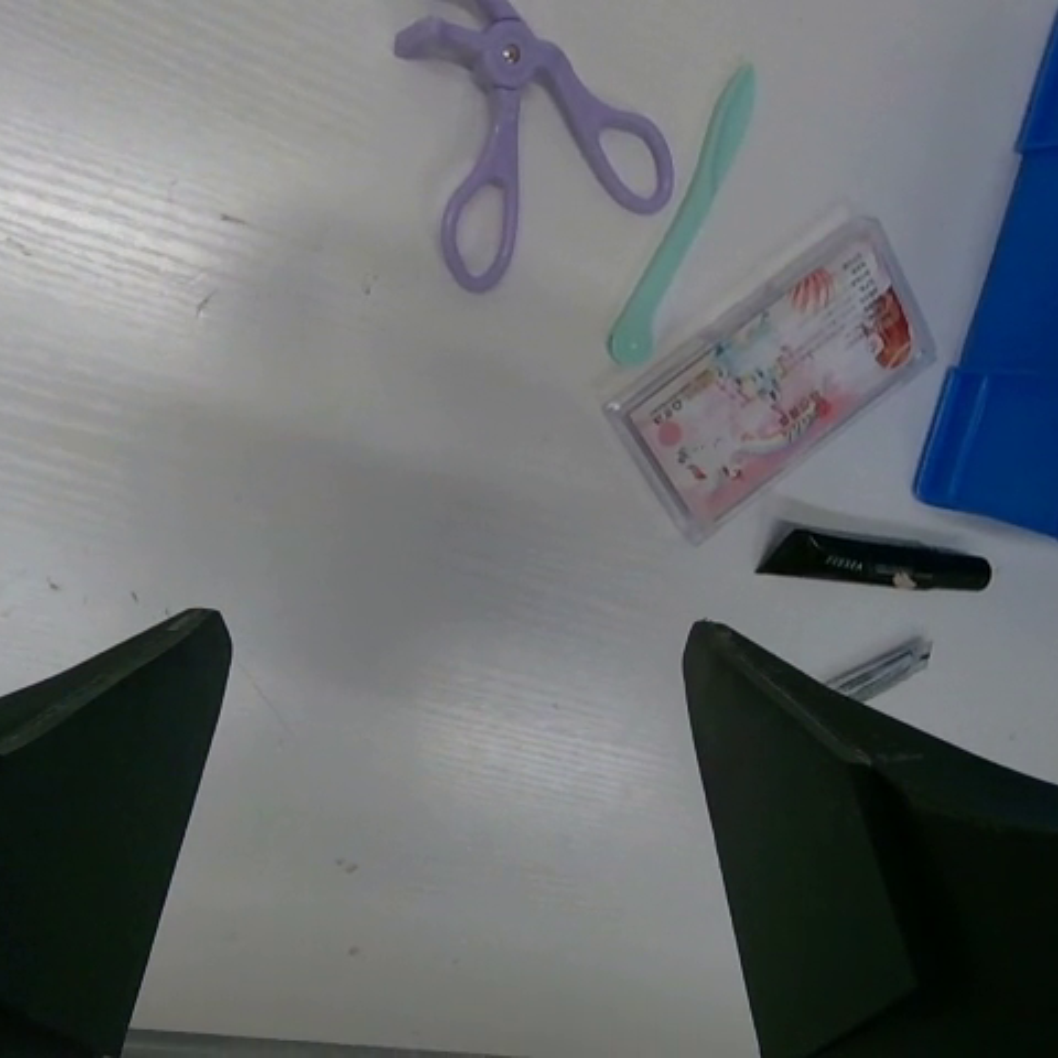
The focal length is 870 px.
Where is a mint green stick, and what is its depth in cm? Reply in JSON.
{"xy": [684, 217], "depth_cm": 29.6}
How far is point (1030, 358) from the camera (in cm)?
30.3
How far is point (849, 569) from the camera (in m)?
0.332
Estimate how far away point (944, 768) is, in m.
0.083
